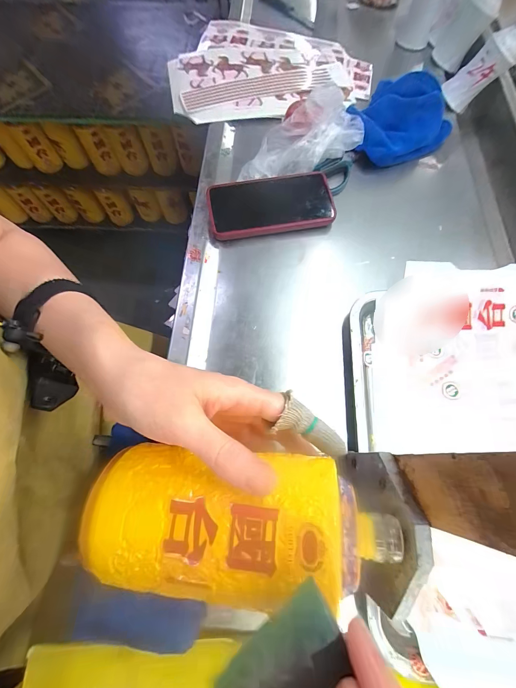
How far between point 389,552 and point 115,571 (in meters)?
0.16

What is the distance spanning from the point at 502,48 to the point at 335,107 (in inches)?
11.97

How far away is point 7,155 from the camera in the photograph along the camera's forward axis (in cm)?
96.0

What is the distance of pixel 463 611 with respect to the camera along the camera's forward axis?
10.01 inches

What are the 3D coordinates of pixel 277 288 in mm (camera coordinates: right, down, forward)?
(25, -70, 371)

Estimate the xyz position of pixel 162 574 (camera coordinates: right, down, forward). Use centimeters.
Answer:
(-5.3, 12.8, 16.6)

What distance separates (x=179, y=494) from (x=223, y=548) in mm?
38

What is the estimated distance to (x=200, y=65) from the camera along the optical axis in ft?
1.75

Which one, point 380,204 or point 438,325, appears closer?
point 438,325

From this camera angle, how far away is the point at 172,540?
0.16 meters

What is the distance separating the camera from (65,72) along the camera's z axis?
861 mm

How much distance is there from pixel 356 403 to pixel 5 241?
355mm

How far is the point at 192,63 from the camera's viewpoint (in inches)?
21.22

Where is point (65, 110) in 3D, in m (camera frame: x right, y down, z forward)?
(-0.545, -0.660, 0.841)

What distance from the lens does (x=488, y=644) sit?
24.3 centimetres

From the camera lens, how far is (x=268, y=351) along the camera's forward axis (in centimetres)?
35.2

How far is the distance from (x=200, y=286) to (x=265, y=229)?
116 mm

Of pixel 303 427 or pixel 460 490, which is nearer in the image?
pixel 460 490

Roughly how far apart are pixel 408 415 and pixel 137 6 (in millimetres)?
1657

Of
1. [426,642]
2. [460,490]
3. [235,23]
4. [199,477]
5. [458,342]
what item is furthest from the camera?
[235,23]

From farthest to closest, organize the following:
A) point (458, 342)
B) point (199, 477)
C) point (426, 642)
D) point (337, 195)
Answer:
point (337, 195), point (458, 342), point (426, 642), point (199, 477)

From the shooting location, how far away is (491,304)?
0.34 m

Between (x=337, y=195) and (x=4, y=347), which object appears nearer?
(x=4, y=347)
